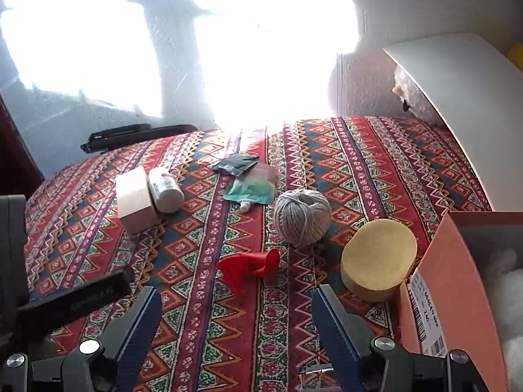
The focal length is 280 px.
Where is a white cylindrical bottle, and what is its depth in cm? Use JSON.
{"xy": [165, 190], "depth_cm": 40.2}
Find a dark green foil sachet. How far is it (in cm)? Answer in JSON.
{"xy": [236, 163], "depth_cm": 44.3}
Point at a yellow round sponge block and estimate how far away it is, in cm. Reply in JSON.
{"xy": [377, 260], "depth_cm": 26.8}
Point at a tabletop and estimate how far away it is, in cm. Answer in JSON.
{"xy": [198, 364], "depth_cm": 24.6}
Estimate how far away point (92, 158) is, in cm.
66.9
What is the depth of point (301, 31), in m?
0.505
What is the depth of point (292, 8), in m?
0.467
